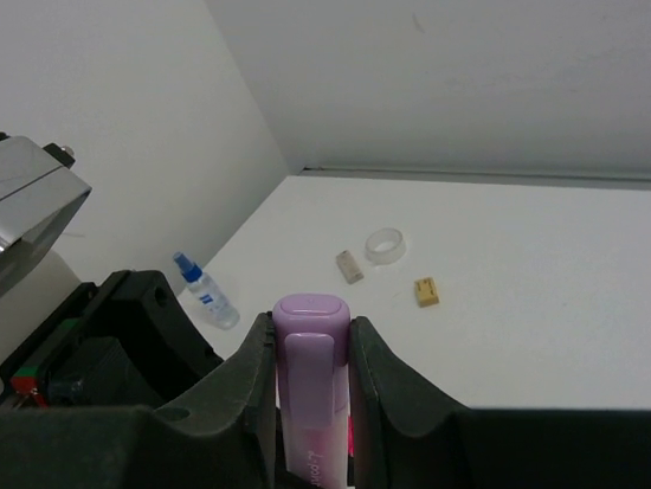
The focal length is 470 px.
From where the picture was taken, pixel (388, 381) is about 9.1 cm away.
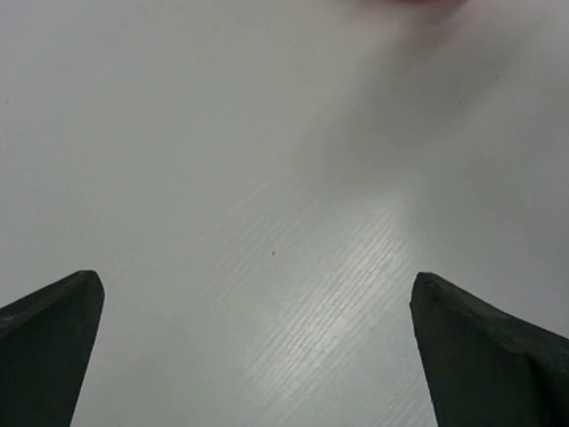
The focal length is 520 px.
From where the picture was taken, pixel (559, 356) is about 8.4 cm away.
